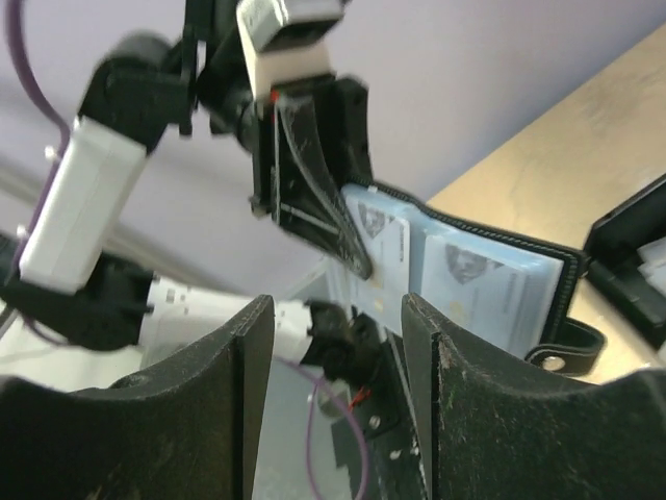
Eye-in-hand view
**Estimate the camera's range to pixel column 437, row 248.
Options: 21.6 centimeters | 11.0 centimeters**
21.6 centimeters

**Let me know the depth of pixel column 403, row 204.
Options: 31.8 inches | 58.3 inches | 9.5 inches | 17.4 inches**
9.5 inches

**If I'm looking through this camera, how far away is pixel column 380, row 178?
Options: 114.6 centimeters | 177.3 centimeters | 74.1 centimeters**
74.1 centimeters

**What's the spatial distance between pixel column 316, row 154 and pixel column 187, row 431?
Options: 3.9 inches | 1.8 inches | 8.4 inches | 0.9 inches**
8.4 inches

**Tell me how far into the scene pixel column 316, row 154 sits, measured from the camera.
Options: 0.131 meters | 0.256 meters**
0.256 meters

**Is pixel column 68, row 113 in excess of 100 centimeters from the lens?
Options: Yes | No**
No

